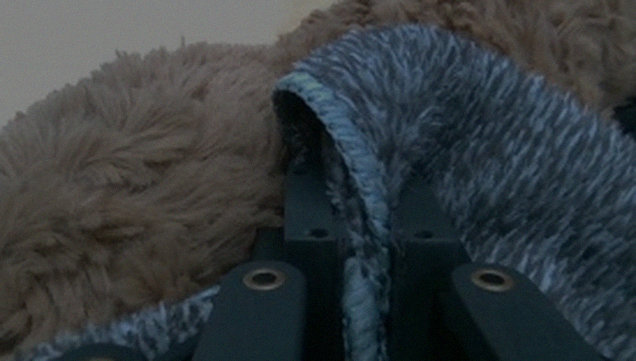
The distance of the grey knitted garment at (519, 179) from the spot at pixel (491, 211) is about 1.0 cm.
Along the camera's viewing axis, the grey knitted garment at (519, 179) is 12.6 cm out.
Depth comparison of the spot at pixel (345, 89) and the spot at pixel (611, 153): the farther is the spot at pixel (611, 153).
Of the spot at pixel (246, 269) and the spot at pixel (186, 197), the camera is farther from the spot at pixel (186, 197).
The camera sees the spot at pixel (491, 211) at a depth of 12.7 cm.
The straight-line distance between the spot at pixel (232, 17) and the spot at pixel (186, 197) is 25.5 cm.
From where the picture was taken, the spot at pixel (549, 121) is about 12.9 cm away.
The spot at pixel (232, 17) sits 33.4 cm from the camera.
